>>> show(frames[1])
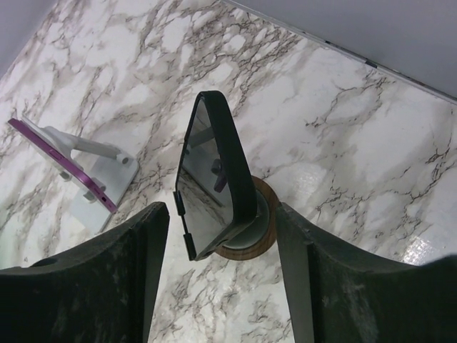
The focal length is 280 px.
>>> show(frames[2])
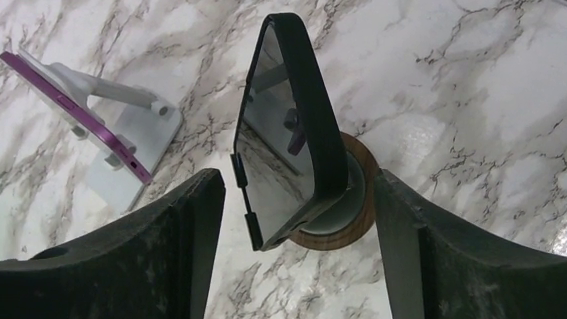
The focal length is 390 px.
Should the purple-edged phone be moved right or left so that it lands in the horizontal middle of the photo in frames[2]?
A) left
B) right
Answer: B) right
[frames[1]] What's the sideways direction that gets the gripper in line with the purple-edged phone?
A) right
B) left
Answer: B) left
